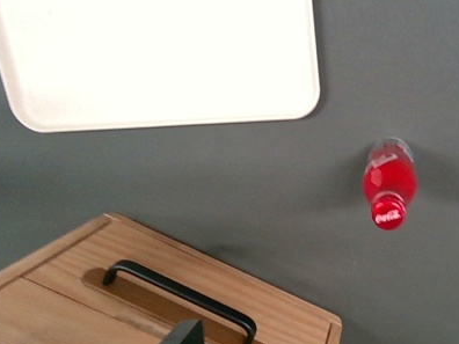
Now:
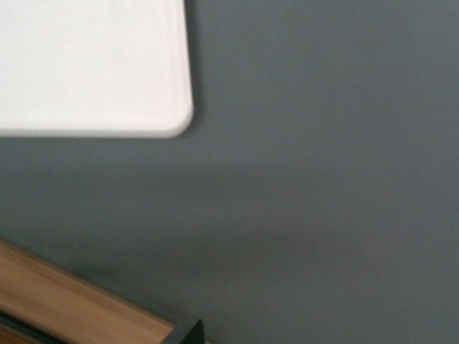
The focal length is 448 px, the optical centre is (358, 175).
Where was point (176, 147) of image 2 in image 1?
[304, 130]
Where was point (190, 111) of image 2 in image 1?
[318, 95]
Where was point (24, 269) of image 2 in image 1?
[171, 250]
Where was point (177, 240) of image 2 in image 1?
[305, 218]
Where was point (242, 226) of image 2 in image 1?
[366, 201]
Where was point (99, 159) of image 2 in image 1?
[232, 146]
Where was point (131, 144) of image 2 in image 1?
[262, 130]
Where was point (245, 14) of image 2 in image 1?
[367, 0]
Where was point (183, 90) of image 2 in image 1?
[310, 76]
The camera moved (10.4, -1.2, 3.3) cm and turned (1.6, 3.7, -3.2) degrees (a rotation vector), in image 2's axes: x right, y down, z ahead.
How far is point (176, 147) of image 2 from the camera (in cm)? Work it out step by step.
Match in image 1: (304, 130)
Lens distortion: small
Corrected for the turn = (304, 130) rotated by (-1.6, -3.7, 3.2) degrees = (277, 138)
Shift in x = 277 - 176 = 101 px
Pixels from centre = 277 - 358 = -81 px
Depth = (focal length * move right - pixels from centre * move ahead) / shift = (448 * 10.4 - (-81) * 3.3) / 101 = (4659.2 - (-267.3)) / 101 = 4926.5 / 101 = 48.8 cm
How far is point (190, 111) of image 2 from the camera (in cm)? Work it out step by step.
Match in image 1: (318, 95)
Lens distortion: small
Corrected for the turn = (318, 95) rotated by (-1.6, -3.7, 3.2) degrees = (293, 104)
Shift in x = 293 - 190 = 103 px
Pixels from centre = 293 - 358 = -65 px
Depth = (focal length * move right - pixels from centre * move ahead) / shift = (448 * 10.4 - (-65) * 3.3) / 103 = (4659.2 - (-214.5)) / 103 = 4873.7 / 103 = 47.3 cm
